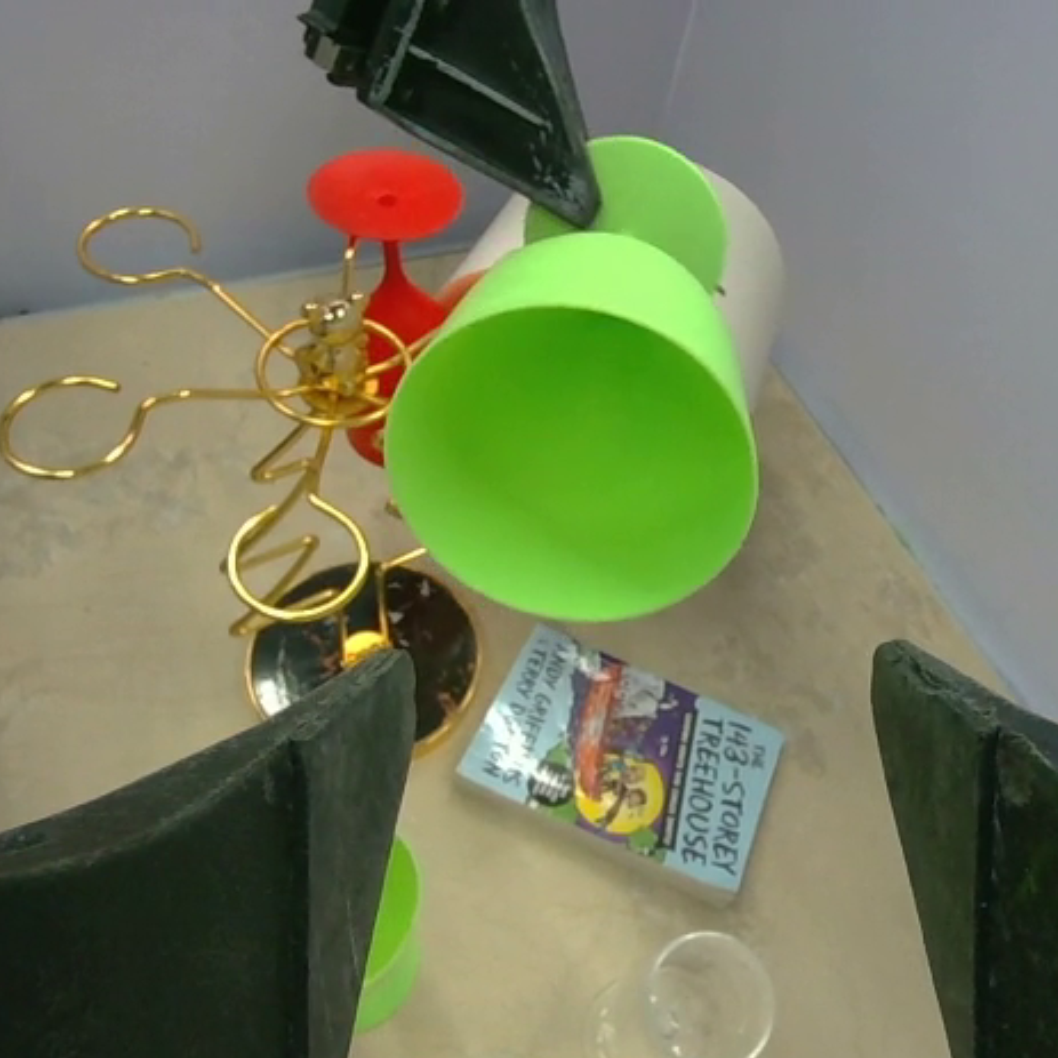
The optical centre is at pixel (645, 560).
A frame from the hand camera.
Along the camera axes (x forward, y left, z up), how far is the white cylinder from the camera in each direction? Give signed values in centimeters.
(59.6, -6.9, 17.6)
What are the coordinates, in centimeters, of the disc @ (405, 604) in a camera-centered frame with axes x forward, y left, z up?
(64.6, 17.3, -3.2)
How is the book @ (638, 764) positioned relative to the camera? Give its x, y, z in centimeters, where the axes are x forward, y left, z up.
(61.5, 0.5, -13.9)
